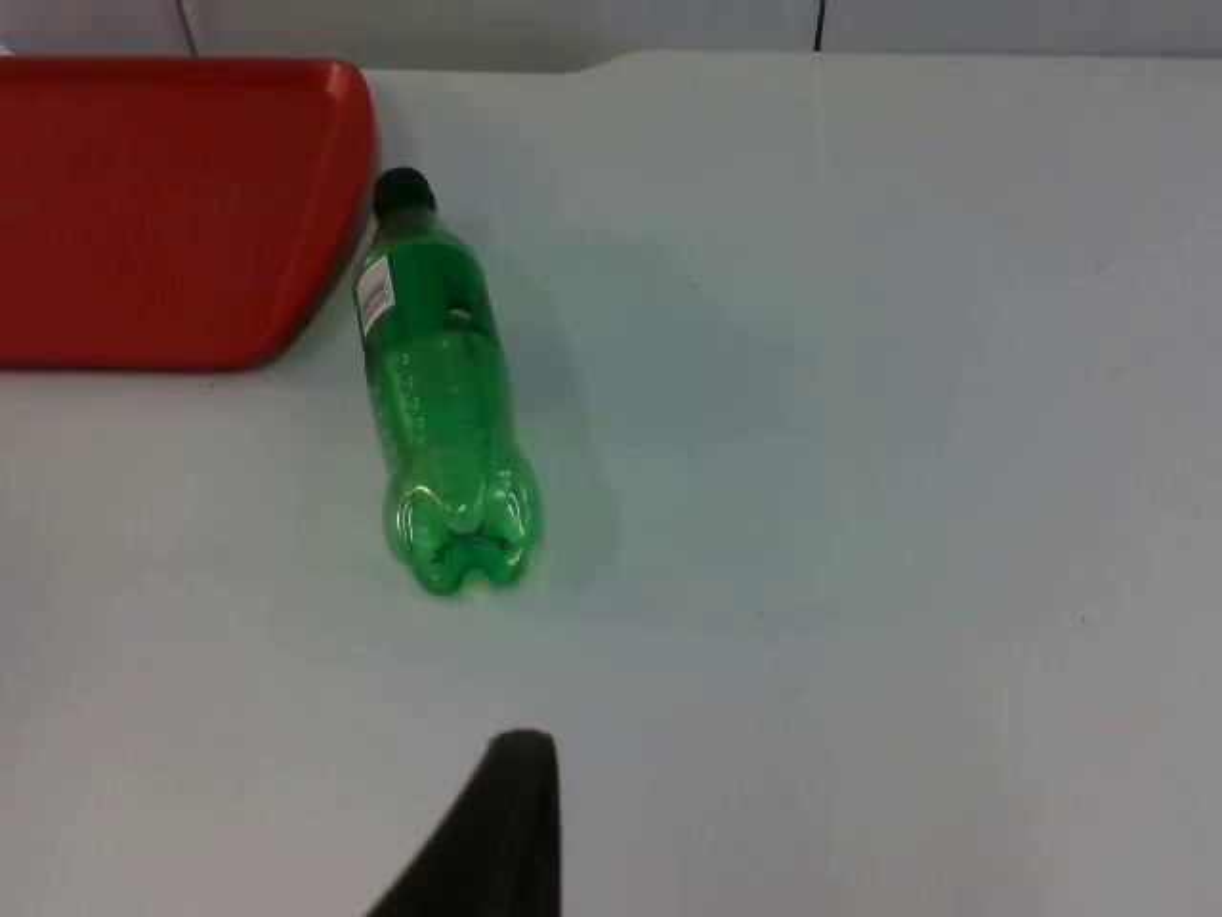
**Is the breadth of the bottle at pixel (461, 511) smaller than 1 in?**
No.

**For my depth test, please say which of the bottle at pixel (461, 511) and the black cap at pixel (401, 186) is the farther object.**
The farther one is the black cap.

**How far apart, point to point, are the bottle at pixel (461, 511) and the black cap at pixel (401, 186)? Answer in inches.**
That's roughly 8.4 in.

